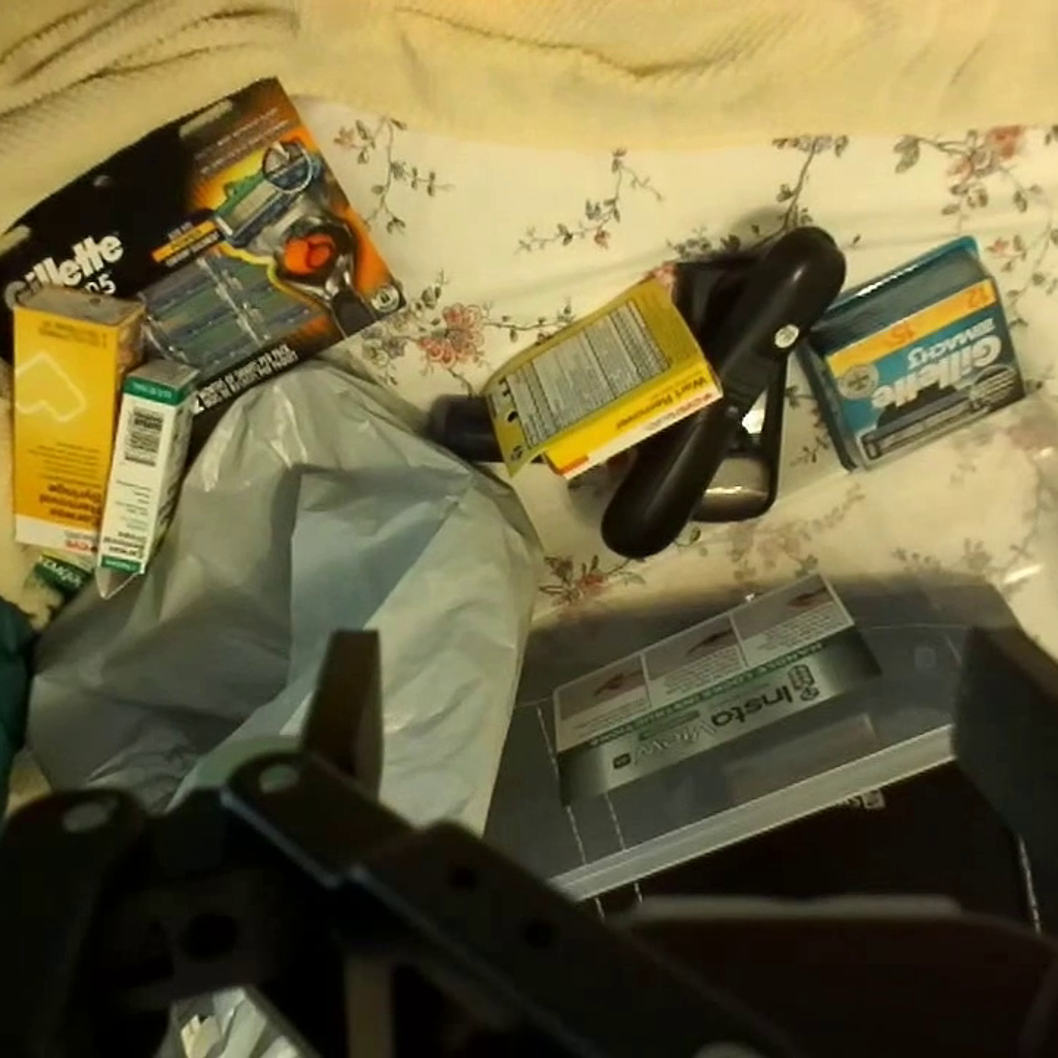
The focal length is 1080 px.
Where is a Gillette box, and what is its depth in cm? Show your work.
Location: (916, 354)
Endpoints: (875, 279), (944, 432)
Size in pixels = √((944 − 875)² + (432 − 279)²) = 168 px
True size ≈ 9.0 cm
Distance = focal length × true size / size in pixels = 1080 × 9.0 / 168 = 57.9 cm
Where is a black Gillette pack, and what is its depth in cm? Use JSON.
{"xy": [263, 250], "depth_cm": 54.1}
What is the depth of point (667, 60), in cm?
48.0
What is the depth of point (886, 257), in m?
0.559
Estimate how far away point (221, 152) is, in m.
0.518
